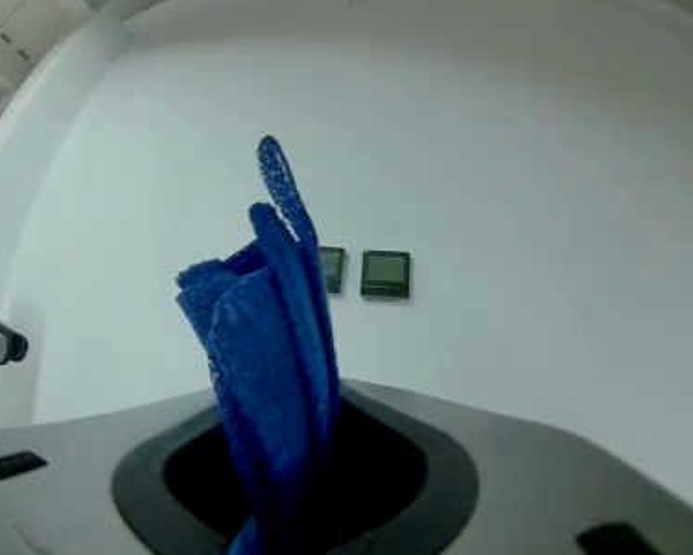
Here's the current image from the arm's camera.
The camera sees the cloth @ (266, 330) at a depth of 3in.
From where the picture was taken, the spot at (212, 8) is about 37in away.
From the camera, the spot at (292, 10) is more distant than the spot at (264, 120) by 6in.
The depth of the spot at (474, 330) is 18in.
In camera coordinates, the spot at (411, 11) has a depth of 28in.
